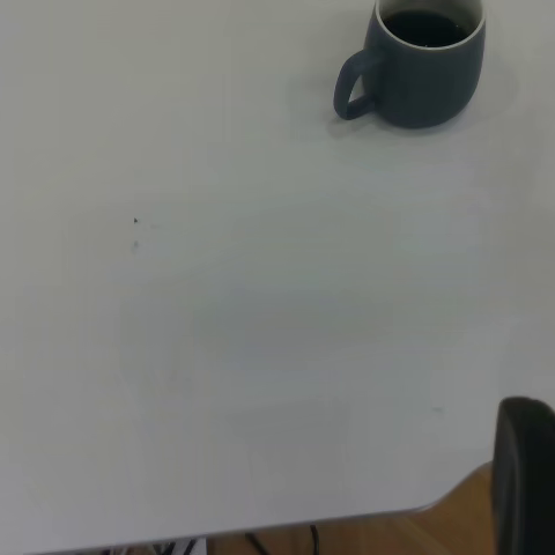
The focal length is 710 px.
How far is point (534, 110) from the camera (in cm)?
57.3
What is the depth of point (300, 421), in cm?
47.1
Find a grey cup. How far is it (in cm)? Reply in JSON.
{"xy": [422, 60], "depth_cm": 49.4}
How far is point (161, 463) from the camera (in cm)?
46.3
